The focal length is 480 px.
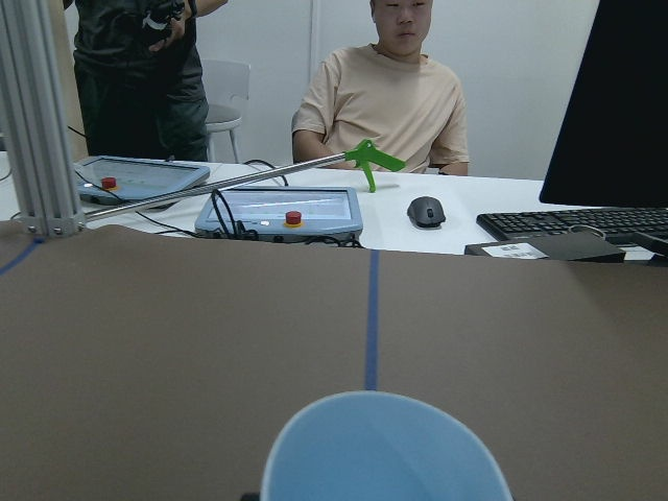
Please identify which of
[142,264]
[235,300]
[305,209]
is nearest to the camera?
[235,300]

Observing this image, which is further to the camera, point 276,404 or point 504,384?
point 504,384

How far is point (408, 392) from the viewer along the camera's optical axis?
0.35m

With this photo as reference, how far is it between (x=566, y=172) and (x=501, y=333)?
0.31m

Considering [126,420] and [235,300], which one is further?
[235,300]

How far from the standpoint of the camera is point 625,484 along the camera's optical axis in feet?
0.95

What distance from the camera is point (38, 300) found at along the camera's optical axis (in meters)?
0.43

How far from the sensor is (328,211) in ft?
2.80

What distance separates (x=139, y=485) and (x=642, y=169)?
689 mm

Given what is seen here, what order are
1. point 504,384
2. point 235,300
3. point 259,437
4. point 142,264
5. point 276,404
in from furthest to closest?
point 142,264 > point 235,300 > point 504,384 > point 276,404 > point 259,437

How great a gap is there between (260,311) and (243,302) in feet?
0.08

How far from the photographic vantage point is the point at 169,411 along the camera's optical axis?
0.32 meters

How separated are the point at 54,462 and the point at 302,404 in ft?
0.49

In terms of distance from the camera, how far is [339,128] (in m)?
1.25

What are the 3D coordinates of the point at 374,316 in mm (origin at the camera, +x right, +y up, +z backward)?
(37, -63, -444)

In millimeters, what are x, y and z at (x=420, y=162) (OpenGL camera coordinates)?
(230, 232, -1291)

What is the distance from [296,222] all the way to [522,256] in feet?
1.14

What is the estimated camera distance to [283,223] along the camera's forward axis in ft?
2.58

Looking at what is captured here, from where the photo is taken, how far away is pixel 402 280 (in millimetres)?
514

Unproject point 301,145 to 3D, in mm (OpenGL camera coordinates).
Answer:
(-86, 268, -1251)

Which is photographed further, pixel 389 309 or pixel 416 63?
pixel 416 63

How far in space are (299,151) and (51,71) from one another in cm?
77.6

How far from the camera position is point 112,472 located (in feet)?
0.90
